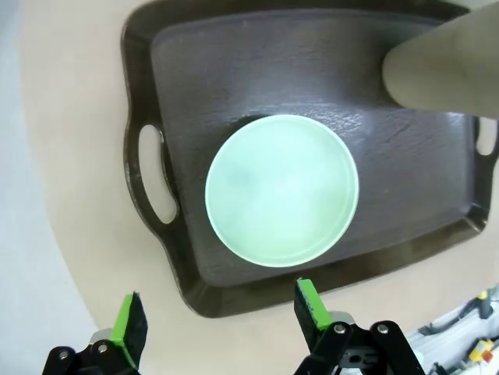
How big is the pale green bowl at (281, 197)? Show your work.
True size ≈ 11.4 cm
Edge pixels: (227, 246), (336, 136)
Apparent size = √((336 - 227)² + (246 - 136)²) = 155 px
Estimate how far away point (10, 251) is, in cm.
26.1
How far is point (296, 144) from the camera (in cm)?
22.5
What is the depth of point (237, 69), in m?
0.226
